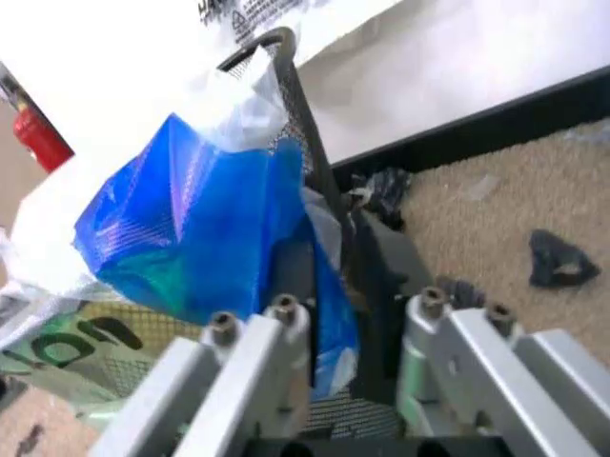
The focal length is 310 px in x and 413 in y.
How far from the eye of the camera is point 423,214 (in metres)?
0.438

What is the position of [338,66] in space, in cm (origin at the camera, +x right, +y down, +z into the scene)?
(5.4, -18.3, 45.5)

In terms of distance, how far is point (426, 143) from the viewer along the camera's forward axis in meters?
0.463

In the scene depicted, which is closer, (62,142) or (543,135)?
(543,135)

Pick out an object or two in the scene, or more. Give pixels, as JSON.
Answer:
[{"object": "garbage bag", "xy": [192, 228]}]

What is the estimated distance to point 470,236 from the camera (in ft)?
1.231

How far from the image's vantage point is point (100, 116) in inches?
28.56

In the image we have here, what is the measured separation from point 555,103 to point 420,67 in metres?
0.163

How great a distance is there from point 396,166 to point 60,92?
2.587 feet

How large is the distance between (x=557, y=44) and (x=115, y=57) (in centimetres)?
71.7

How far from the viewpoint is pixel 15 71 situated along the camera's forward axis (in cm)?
74.9

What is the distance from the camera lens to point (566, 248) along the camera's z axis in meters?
0.301

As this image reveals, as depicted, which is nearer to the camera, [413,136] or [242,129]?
[242,129]

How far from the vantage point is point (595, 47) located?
0.339 m

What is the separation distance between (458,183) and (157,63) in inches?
21.50

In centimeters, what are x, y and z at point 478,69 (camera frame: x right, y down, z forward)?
(22.5, -15.5, 39.1)

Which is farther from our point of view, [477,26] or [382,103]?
[382,103]

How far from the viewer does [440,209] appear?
42.5cm
